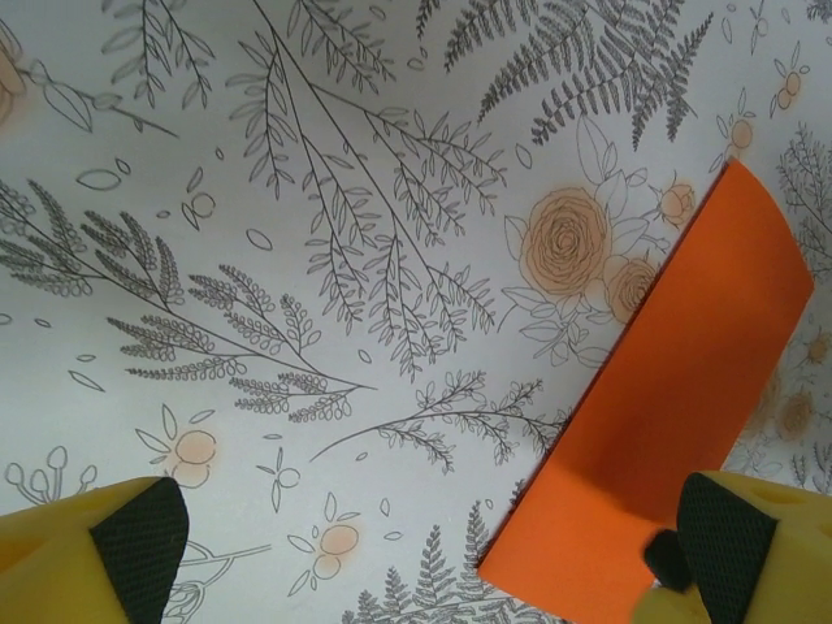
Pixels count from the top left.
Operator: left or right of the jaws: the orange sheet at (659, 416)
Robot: Right
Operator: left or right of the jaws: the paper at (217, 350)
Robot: Left
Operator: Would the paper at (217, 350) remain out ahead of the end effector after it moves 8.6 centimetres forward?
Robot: No
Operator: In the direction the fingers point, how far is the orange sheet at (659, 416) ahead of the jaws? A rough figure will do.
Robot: 4 inches
